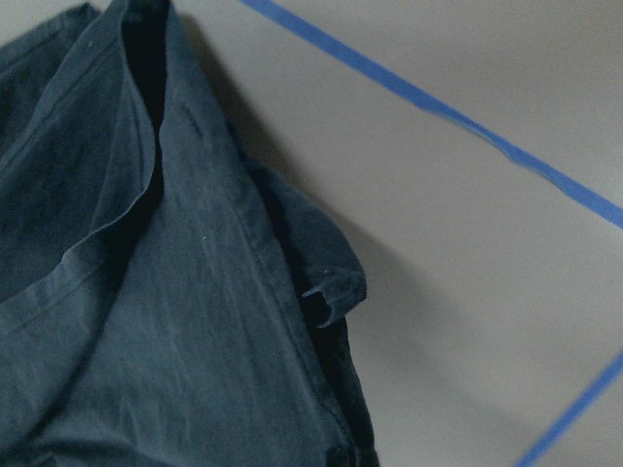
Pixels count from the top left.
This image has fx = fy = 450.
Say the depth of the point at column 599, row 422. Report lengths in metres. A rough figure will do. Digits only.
0.30

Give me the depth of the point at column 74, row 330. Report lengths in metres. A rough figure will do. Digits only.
0.30

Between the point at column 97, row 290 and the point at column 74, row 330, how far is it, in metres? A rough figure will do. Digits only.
0.04

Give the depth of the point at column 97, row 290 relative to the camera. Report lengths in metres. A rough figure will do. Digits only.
0.29

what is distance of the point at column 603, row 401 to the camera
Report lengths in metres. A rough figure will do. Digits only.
0.30

